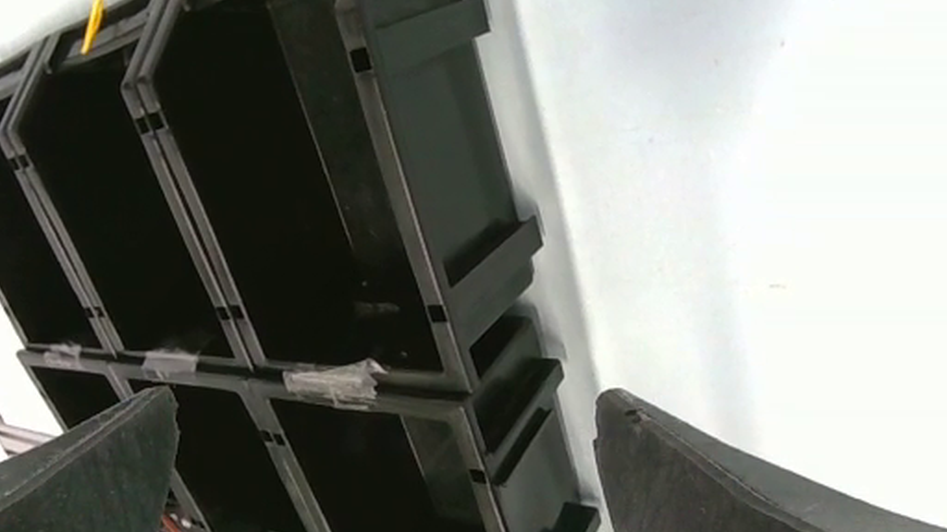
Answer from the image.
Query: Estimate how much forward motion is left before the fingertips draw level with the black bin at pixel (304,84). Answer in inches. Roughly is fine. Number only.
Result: 9
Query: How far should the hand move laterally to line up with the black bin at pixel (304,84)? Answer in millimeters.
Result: left 39
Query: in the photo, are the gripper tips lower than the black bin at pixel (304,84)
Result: yes
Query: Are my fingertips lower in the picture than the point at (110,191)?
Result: yes
